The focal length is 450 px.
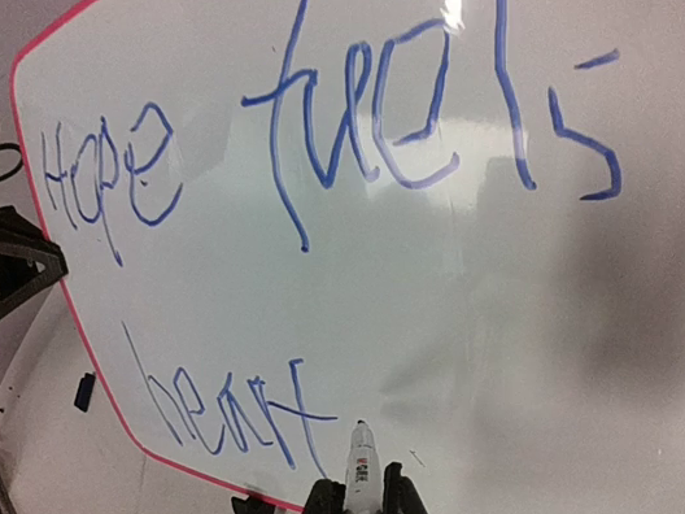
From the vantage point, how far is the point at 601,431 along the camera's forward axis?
139 mm

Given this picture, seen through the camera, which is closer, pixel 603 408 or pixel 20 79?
pixel 603 408

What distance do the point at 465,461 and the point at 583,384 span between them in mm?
63

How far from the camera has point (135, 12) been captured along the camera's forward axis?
0.512ft

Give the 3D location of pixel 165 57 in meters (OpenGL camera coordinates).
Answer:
(-0.071, 0.080, -0.159)

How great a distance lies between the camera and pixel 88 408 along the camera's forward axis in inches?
15.94

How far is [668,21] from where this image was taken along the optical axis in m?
0.086

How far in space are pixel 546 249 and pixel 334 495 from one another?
9.3cm

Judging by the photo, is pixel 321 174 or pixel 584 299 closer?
pixel 584 299

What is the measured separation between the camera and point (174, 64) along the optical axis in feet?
0.519

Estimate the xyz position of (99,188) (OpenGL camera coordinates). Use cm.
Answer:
(-12.4, 3.5, -20.5)

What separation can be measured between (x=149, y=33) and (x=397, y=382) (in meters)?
0.174

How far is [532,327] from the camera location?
5.39 inches

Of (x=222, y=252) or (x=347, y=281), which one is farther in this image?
(x=222, y=252)

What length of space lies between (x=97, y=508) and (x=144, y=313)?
0.263 m

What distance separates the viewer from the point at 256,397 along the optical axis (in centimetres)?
21.1

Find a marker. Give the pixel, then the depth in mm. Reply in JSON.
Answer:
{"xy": [363, 460], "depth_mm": 90}

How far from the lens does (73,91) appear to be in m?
0.189
